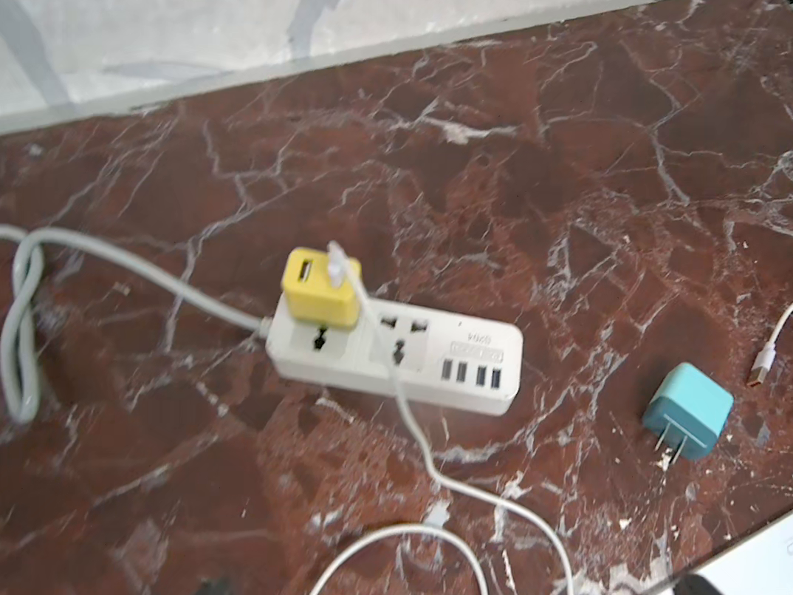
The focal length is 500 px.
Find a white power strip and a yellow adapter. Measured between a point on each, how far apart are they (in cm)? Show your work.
White power strip: at (453, 355), depth ≈ 31.4 cm
Yellow adapter: at (320, 302), depth ≈ 27.9 cm
Difference across the image ≈ 8.0 cm
Depth difference = 31.4 - 27.9 = 3.5 cm
Distance = sqrt(difference across the image^2 + depth difference^2) = sqrt(8.0^2 + 3.5^2) = 8.7 cm
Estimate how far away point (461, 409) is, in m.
0.332
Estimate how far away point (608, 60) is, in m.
0.489
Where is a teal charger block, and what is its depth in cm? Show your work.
Pixel: (689, 407)
Opposite edges: (669, 445), (710, 378)
Size in the image = sqrt((710 - 669)^2 + (445 - 378)^2) = 79 px
Actual size ≈ 5.0 cm
Distance from the camera = focal length * actual size / size in the image = 500 * 5.0 / 79 = 31.6 cm
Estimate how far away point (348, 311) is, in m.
0.285
